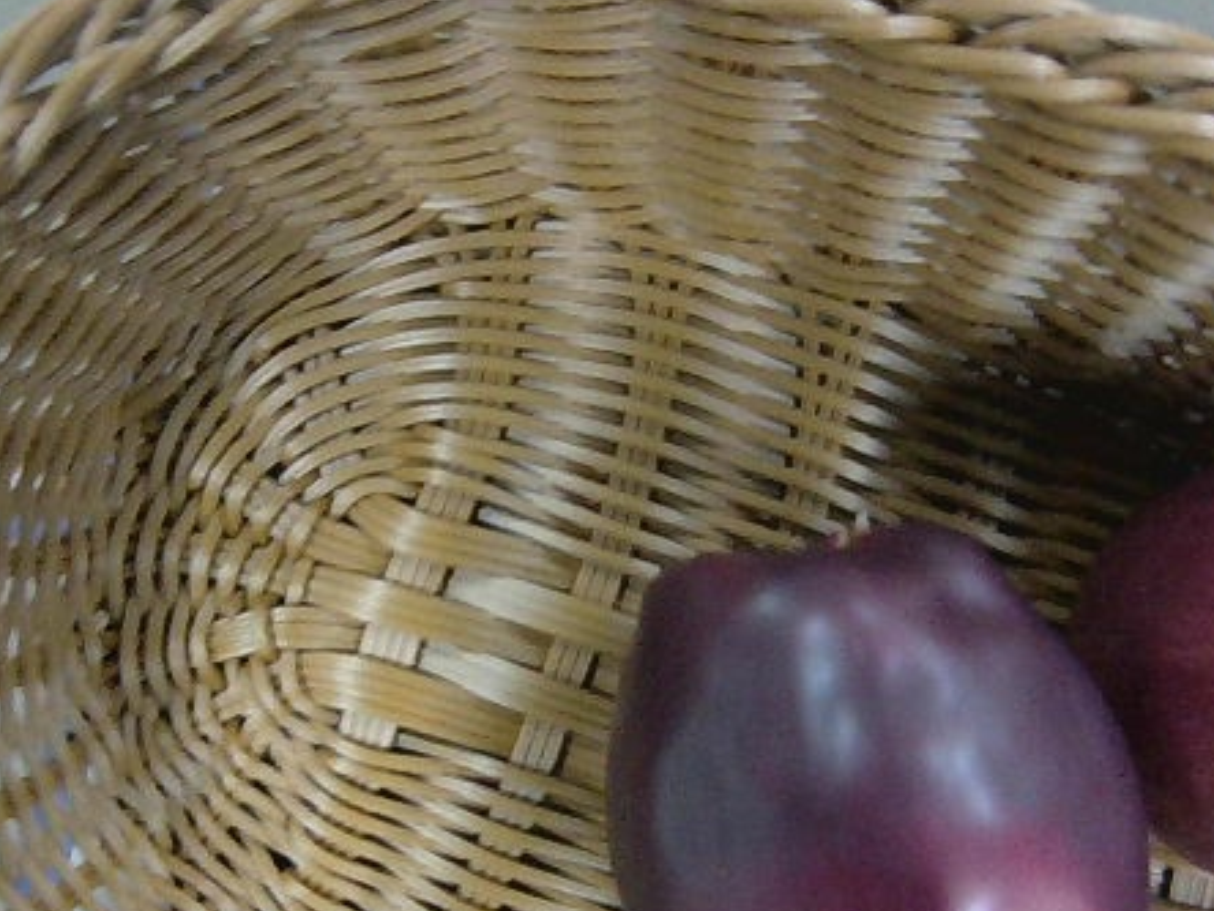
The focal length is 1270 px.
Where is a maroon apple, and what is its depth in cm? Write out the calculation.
Pixel: (879, 816)
Edge pixels: (616, 861), (1135, 782)
Apparent size = √((1135 - 616)² + (861 - 782)²) = 525 px
True size ≈ 7.6 cm
Depth = focal length · true size / apparent size = 1270 · 7.6 / 525 = 18.4 cm
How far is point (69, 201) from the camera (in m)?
0.192
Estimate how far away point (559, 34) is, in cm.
19.3
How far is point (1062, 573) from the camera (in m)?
0.235
